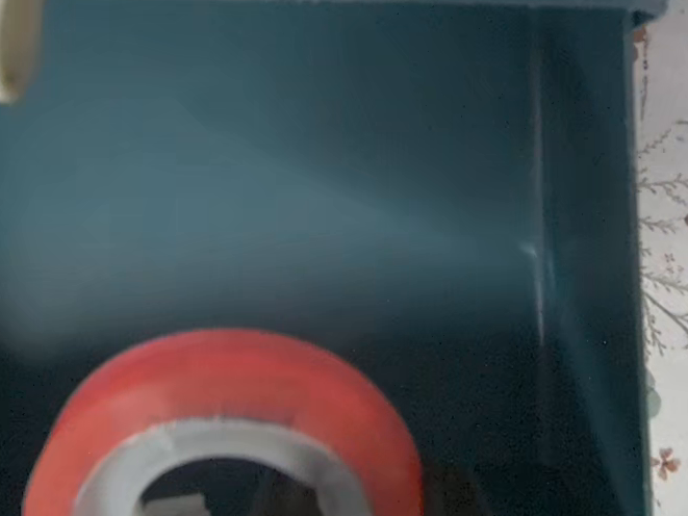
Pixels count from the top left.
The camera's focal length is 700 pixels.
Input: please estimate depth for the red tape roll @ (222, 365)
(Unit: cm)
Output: I'd say 9.6 cm.
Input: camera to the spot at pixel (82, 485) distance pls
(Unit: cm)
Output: It's roughly 10.4 cm from the lens.
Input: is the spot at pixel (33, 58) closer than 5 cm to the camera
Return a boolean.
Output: False
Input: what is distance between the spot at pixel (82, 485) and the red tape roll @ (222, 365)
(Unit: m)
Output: Looks like 0.026 m.
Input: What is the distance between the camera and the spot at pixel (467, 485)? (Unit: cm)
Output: 9.5 cm, roughly.
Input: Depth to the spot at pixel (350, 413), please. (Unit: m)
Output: It's about 0.097 m away.
